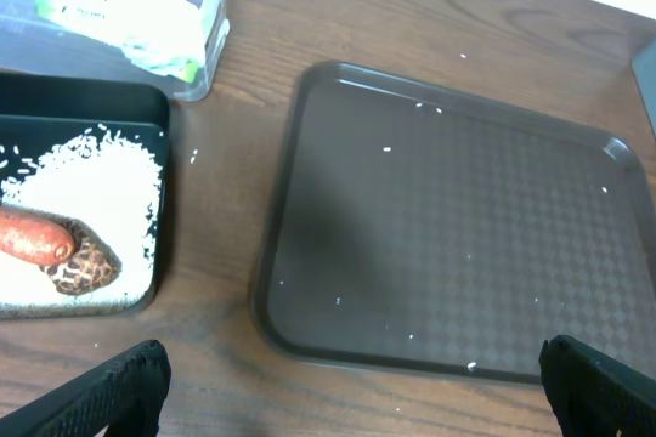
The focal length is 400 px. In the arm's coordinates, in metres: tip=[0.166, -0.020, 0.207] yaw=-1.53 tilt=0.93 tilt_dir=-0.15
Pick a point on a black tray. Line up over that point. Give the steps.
Black tray: at (463, 238)
Where the gripper would land: (278, 392)
Gap right in the image ≈ 0.160 m
Gap up in the image ≈ 0.138 m
Image right, in the arm's axes = (cos(yaw), sin(yaw)) = (cos(-1.53), sin(-1.53)) = (0.041, -0.999)
Image up, in the arm's axes = (-sin(yaw), cos(yaw)) = (0.999, 0.041)
Move = gap right × image right + gap up × image up = 0.160 × (0.041, -0.999) + 0.138 × (0.999, 0.041) = (0.144, -0.154) m
Goal = tip + move = (0.166, -0.020) + (0.144, -0.154) = (0.310, -0.174) m
Length of the move = √(0.144² + (-0.154)²) = 0.211 m
Lined up before the move (within 0.02 m)? 0.211 ≥ 0.02, so no
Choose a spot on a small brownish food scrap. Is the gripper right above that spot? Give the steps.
Small brownish food scrap: at (88, 272)
Where the gripper would land: (278, 392)
Gap right in the image ≈ -0.137 m
Gap up in the image ≈ 0.071 m
Image right, in the arm's axes = (cos(yaw), sin(yaw)) = (cos(-1.53), sin(-1.53)) = (0.041, -0.999)
Image up, in the arm's axes = (-sin(yaw), cos(yaw)) = (0.999, 0.041)
Move = gap right × image right + gap up × image up = -0.137 × (0.041, -0.999) + 0.071 × (0.999, 0.041) = (0.065, 0.140) m
Goal = tip + move = (0.166, -0.020) + (0.065, 0.140) = (0.231, 0.120) m
Length of the move = √(0.065² + 0.140²) = 0.154 m
Lined up (within 0.02 m)? 0.154 ≥ 0.02, so no
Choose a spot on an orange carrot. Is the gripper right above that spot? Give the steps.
Orange carrot: at (11, 231)
Where the gripper would land: (278, 392)
Gap right in the image ≈ -0.175 m
Gap up in the image ≈ 0.084 m
Image right, in the arm's axes = (cos(yaw), sin(yaw)) = (cos(-1.53), sin(-1.53)) = (0.041, -0.999)
Image up, in the arm's axes = (-sin(yaw), cos(yaw)) = (0.999, 0.041)
Move = gap right × image right + gap up × image up = -0.175 × (0.041, -0.999) + 0.084 × (0.999, 0.041) = (0.077, 0.178) m
Goal = tip + move = (0.166, -0.020) + (0.077, 0.178) = (0.243, 0.158) m
Length of the move = √(0.077² + 0.178²) = 0.194 m
Lined up (within 0.02 m)? 0.194 ≥ 0.02, so no
